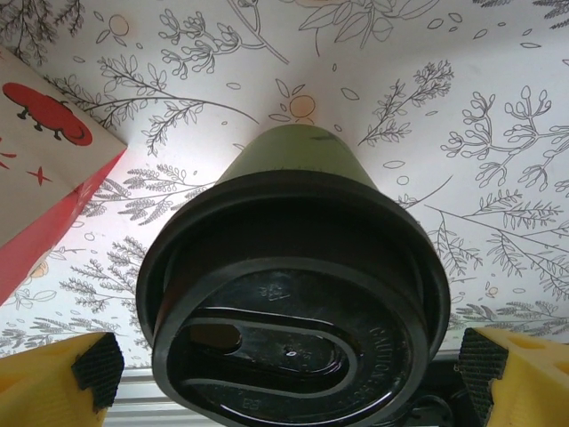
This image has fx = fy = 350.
Between pixel column 209, row 13 and pixel column 477, row 402, the one that lies farther from the camera is pixel column 209, row 13.
Between the takeout coffee at pixel column 293, row 294 and pixel column 129, row 46, the one that lies farther from the camera is pixel column 129, row 46.
Between pixel column 93, row 157 and pixel column 315, row 339, the one that lies farther from the camera is pixel column 93, row 157.
Between pixel column 532, row 333 and pixel column 45, row 213, the one that lies farther from the camera is pixel column 532, row 333.
